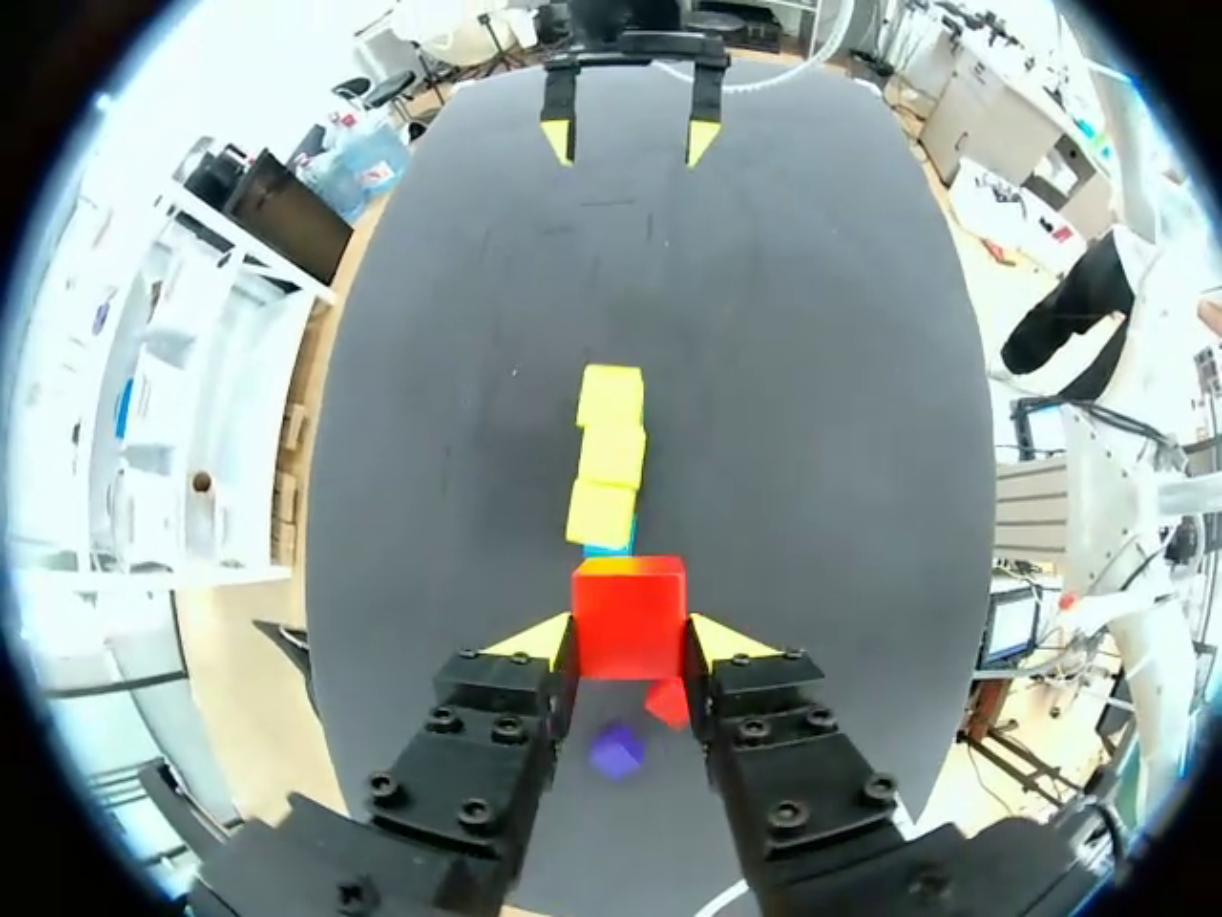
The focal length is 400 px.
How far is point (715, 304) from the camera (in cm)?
30.5
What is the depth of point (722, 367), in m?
0.298
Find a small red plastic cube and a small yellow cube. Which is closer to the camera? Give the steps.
Small red plastic cube: pixel (631, 600), depth ≈ 10.3 cm
Small yellow cube: pixel (613, 449), depth ≈ 20.8 cm
Compare the depths: 10.3 < 20.8
Closer to the camera: small red plastic cube
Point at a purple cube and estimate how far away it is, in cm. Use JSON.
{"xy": [617, 753], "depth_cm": 24.2}
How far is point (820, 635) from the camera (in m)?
0.266
